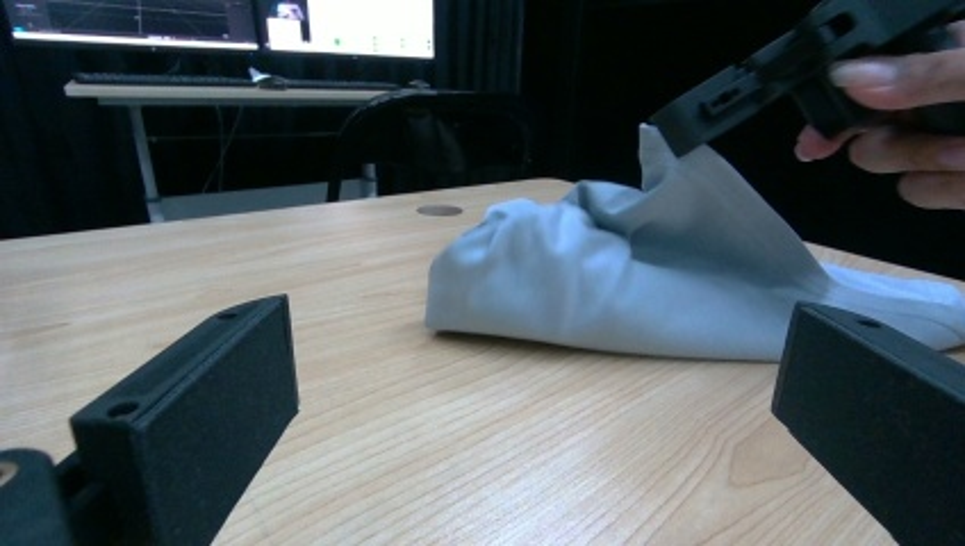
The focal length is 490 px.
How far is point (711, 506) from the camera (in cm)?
16.9
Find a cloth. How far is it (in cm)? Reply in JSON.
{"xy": [661, 267], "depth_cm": 27.0}
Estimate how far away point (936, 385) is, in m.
0.062
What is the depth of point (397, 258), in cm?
39.0
